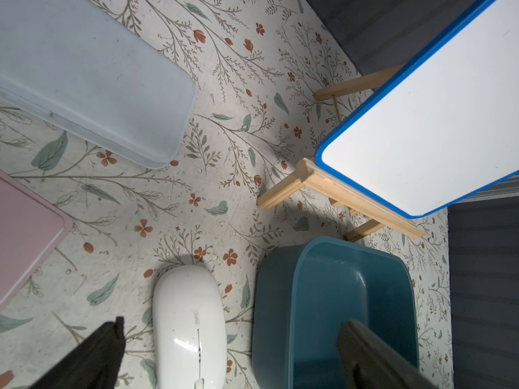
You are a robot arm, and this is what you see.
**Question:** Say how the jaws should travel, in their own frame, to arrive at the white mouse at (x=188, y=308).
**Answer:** Left by 31 mm, down by 62 mm, forward by 63 mm.

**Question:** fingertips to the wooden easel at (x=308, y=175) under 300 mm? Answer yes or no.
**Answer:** Yes.

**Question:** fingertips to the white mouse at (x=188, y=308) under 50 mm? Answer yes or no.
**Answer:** No.

